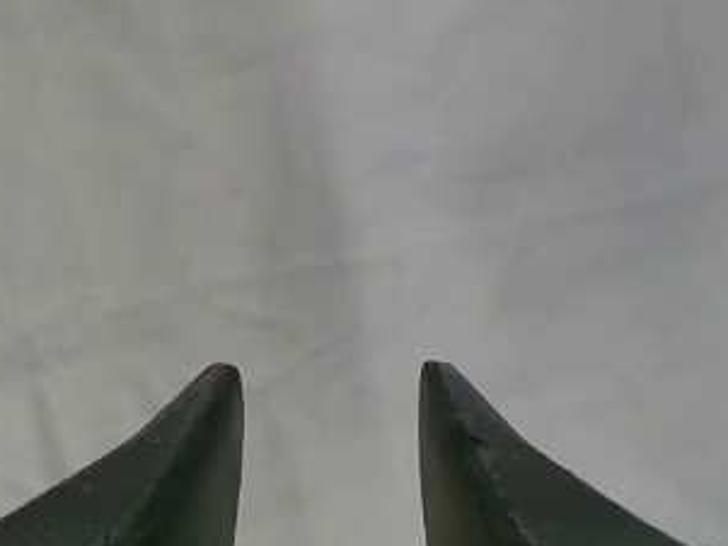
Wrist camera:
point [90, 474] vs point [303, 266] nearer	point [90, 474]
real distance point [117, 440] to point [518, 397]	4 inches
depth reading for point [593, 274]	8 inches
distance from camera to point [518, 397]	9 inches
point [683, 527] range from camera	9 inches
